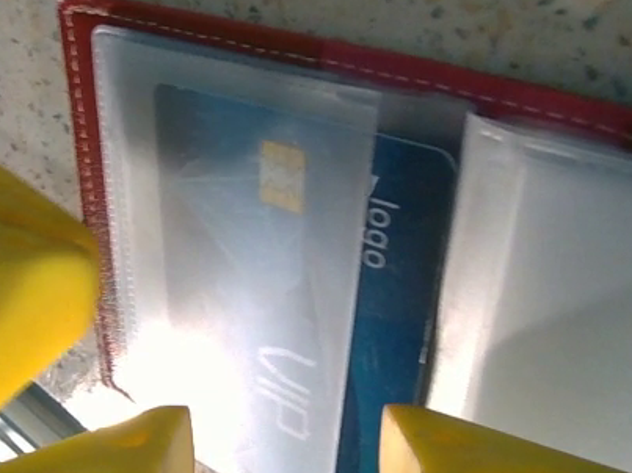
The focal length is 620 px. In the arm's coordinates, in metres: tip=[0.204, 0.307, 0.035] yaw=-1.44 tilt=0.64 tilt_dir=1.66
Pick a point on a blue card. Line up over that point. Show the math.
Blue card: at (400, 281)
Spot straight below the gripper: (344, 375)
Error right in the picture ≈ 0.009 m
Error up in the picture ≈ 0.022 m
Picture right, in the arm's axes = (cos(yaw), sin(yaw)) = (cos(-1.44), sin(-1.44)) = (0.130, -0.991)
Picture up, in the arm's axes = (-sin(yaw), cos(yaw)) = (0.991, 0.130)
Move = error right * picture right + error up * picture up = 0.009 * (0.130, -0.991) + 0.022 * (0.991, 0.130) = (0.023, -0.006) m
Goal = tip + move = (0.204, 0.307) + (0.023, -0.006) = (0.227, 0.301) m
Distance to move = sqrt(0.023^2 + (-0.006)^2) = 0.024 m
Lined up already (within 0.02 m)? 0.024 >= 0.02, so no
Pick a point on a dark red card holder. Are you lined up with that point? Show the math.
Dark red card holder: at (229, 38)
Spot straight below the gripper: (344, 375)
Error right in the picture ≈ -0.025 m
Error up in the picture ≈ 0.054 m
Picture right, in the arm's axes = (cos(yaw), sin(yaw)) = (cos(-1.44), sin(-1.44)) = (0.130, -0.991)
Picture up, in the arm's axes = (-sin(yaw), cos(yaw)) = (0.991, 0.130)
Move = error right * picture right + error up * picture up = -0.025 * (0.130, -0.991) + 0.054 * (0.991, 0.130) = (0.050, 0.032) m
Goal = tip + move = (0.204, 0.307) + (0.050, 0.032) = (0.254, 0.339) m
Distance to move = sqrt(0.050^2 + 0.032^2) = 0.059 m
Lined up (within 0.02 m)? 0.059 >= 0.02, so no
